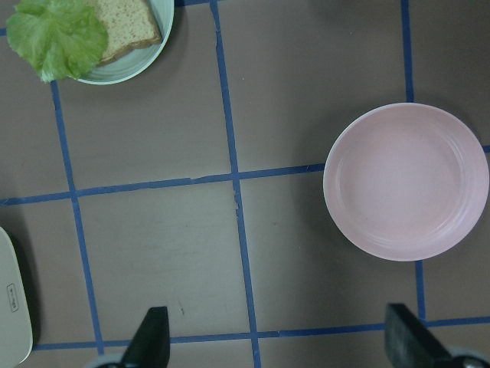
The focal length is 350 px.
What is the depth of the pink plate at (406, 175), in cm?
44.8
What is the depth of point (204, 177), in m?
0.51
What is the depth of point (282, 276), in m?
0.52
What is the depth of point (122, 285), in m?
0.54
